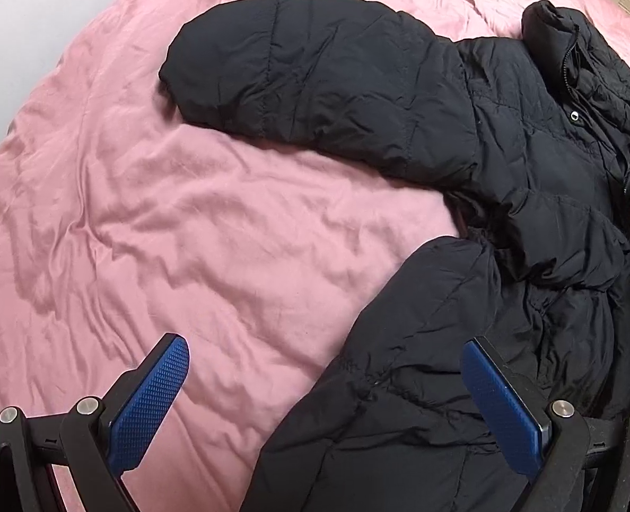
Q1. Determine whether the spot at (505,120) is located at a distance greater than 60 centimetres from the camera.
A1. no

Q2. I want to know how far the spot at (256,44) is from the camera. A rough figure will do. Spell it out.
A2. twenty-six centimetres

Q3. the spot at (235,157) further than 39 centimetres from cam
A3. no

Q4. The spot at (152,452) further away than the spot at (108,177)?
A4. no

Q5. How far away from the viewer does the spot at (376,38) sit? A rough figure will do. Spell it out.
A5. twenty-seven centimetres

Q6. How far away does the spot at (130,287) sit from the point where this was shot? A rough figure will do. Spell it out.
A6. twenty-six centimetres

Q7. I'm wondering how far the spot at (235,157) is from the spot at (152,452). A rough figure will do. Spell it out.
A7. twenty-eight centimetres

